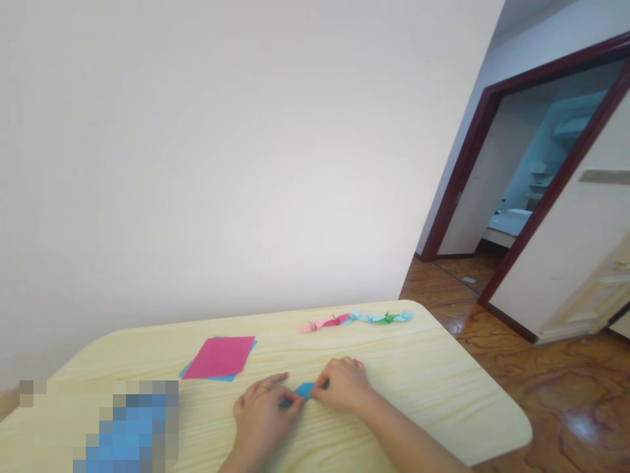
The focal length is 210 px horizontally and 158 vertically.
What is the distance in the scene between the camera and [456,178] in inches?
71.60

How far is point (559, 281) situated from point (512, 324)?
1.634ft

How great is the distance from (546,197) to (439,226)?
1011mm

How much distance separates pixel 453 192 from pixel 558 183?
33.68 inches

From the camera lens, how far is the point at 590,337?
1.033 meters

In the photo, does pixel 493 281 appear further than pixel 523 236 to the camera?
Yes

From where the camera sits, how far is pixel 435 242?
7.022 feet

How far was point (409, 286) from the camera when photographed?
1.709 meters

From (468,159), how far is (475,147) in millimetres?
156

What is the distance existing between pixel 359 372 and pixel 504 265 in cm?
156.3

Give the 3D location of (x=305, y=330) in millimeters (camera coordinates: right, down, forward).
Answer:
(-17, 301, 508)

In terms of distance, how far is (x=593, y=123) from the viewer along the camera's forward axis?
86.9 cm

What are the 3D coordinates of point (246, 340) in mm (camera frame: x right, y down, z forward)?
(-146, 311, 498)

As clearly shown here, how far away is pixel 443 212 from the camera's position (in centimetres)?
200.0

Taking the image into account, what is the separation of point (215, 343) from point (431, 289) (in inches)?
66.29

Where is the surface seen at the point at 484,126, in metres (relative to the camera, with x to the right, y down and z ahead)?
(1.474, -1.272, 1.614)

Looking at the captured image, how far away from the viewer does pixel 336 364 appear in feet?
1.238

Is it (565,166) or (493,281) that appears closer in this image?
(565,166)

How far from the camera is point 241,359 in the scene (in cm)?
45.0

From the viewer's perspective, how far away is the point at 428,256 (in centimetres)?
224.3
